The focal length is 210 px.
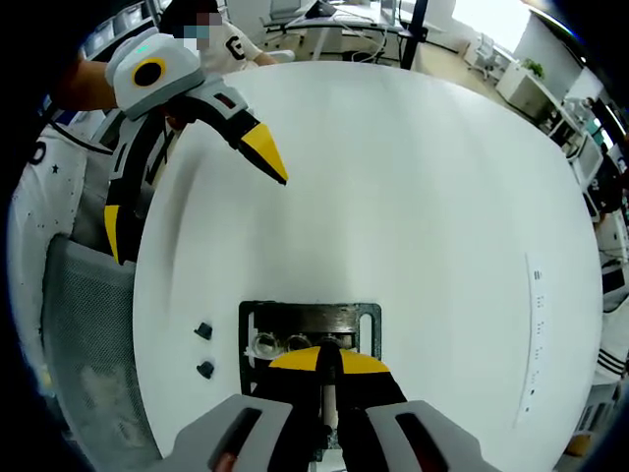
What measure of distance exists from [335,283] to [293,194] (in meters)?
0.109

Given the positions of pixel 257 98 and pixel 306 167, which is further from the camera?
pixel 257 98

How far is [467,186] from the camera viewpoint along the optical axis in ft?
0.769

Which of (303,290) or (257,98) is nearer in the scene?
(303,290)

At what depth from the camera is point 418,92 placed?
30.2 centimetres

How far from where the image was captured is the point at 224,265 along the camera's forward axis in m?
0.204

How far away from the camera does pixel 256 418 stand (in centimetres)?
4.9

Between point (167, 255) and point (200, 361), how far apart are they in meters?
0.134

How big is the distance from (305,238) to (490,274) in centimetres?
23.2

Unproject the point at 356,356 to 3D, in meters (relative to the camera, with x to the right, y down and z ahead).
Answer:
(0.017, 0.056, 0.096)

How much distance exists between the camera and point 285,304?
15.4 centimetres

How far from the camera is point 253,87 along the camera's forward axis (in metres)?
0.307

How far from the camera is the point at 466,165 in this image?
246 millimetres

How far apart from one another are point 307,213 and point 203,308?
15.3cm

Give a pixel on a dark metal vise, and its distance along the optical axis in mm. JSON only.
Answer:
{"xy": [309, 320], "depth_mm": 147}

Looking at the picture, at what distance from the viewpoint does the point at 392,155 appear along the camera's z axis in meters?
0.245

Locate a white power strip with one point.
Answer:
[536,324]

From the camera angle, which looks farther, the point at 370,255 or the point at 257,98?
the point at 257,98

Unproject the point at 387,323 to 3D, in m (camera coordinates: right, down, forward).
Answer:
(0.062, 0.073, 0.186)
